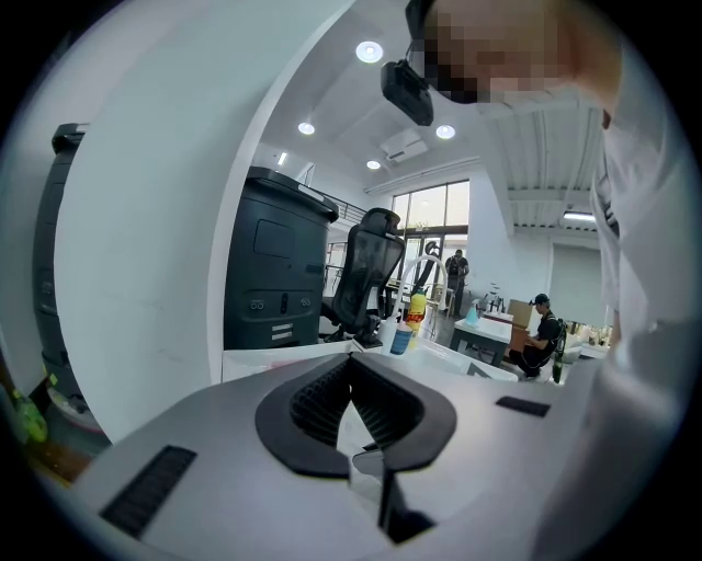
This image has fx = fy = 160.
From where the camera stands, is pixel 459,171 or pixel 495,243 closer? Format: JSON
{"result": "pixel 495,243"}
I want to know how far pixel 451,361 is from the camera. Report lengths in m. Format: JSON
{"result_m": 0.47}
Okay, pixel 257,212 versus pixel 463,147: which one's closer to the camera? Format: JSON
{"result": "pixel 257,212"}
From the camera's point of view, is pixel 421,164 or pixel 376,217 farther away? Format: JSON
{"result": "pixel 421,164"}
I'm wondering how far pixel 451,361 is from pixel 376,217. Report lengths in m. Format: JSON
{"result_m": 0.87}
